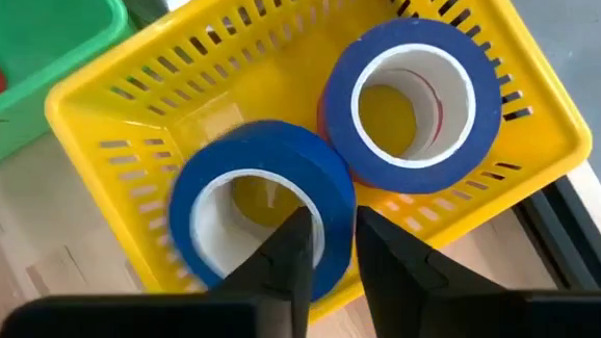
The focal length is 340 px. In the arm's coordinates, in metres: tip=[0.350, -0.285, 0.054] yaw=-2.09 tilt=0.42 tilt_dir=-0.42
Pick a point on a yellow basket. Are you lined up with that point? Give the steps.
Yellow basket: at (529, 114)
Where the gripper would land: (339, 219)
Error right in the image ≈ 0.065 m
Error up in the image ≈ 0.035 m
Image right, in the arm's axes = (cos(yaw), sin(yaw)) = (cos(-2.09), sin(-2.09)) = (-0.496, -0.868)
Image up, in the arm's axes = (-sin(yaw), cos(yaw)) = (0.868, -0.496)
Move = error right × image right + error up × image up = 0.065 × (-0.496, -0.868) + 0.035 × (0.868, -0.496) = (-0.002, -0.074) m
New position = tip + move = (0.350, -0.285) + (-0.002, -0.074) = (0.348, -0.359) m
Distance to move = √((-0.002)² + (-0.074)²) = 0.074 m
Lined up (within 0.02 m)? 0.074 ≥ 0.02, so no
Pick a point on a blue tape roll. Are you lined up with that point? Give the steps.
Blue tape roll: at (253, 205)
Where the gripper would land: (339, 219)
Error right in the image ≈ -0.039 m
Error up in the image ≈ 0.001 m
Image right, in the arm's axes = (cos(yaw), sin(yaw)) = (cos(-2.09), sin(-2.09)) = (-0.496, -0.868)
Image up, in the arm's axes = (-sin(yaw), cos(yaw)) = (0.868, -0.496)
Move = error right × image right + error up × image up = -0.039 × (-0.496, -0.868) + 0.001 × (0.868, -0.496) = (0.020, 0.033) m
New position = tip + move = (0.350, -0.285) + (0.020, 0.033) = (0.370, -0.252) m
Distance to move = √(0.020² + 0.033²) = 0.039 m
Lined up (within 0.02 m)? 0.039 ≥ 0.02, so no
